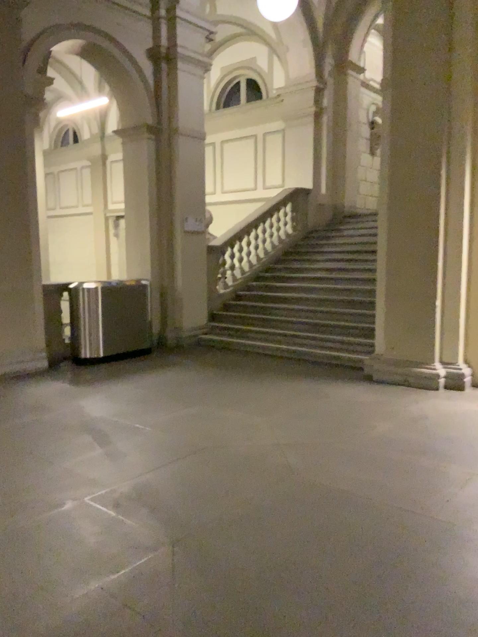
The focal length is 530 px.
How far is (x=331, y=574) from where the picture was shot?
7.40ft

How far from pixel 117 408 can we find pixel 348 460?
213 centimetres

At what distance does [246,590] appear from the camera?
2.16 meters

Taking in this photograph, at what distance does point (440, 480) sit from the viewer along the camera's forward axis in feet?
10.5

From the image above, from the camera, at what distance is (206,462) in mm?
3469

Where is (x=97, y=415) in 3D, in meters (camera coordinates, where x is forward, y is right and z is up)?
(4.45, -1.18, -0.87)

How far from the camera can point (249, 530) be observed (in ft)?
8.61

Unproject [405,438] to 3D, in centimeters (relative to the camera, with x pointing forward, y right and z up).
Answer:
(390, 123, -93)

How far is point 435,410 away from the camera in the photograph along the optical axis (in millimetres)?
4520

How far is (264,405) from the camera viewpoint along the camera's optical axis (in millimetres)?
4711

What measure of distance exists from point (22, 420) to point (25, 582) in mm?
2299

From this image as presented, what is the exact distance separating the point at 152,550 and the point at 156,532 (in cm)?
15

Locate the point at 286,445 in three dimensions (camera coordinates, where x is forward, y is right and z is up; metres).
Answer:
(3.78, 0.34, -0.95)

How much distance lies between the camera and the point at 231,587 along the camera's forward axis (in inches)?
85.7

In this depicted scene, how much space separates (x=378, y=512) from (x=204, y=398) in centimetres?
239

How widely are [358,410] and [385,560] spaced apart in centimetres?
224

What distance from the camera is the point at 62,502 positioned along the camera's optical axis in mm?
2924
